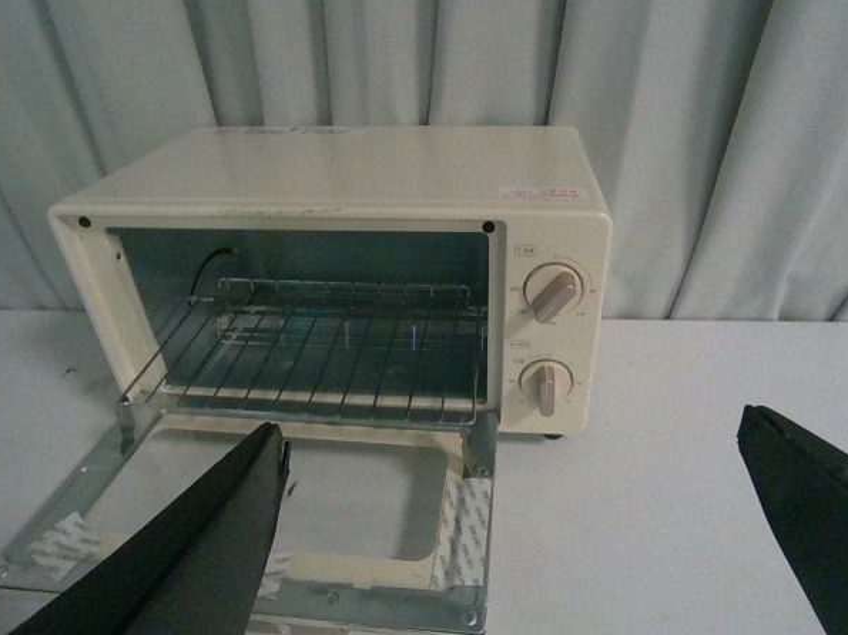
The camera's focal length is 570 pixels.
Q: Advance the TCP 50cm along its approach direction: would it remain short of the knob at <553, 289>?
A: No
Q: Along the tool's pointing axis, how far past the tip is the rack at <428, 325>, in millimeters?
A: 368mm ahead.
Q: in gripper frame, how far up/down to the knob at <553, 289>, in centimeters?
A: Go 9.9cm down.
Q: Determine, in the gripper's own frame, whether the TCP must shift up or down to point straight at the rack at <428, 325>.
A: Move down.
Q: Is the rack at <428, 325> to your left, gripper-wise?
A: Yes
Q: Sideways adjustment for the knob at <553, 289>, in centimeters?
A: Maybe 5.9cm right.
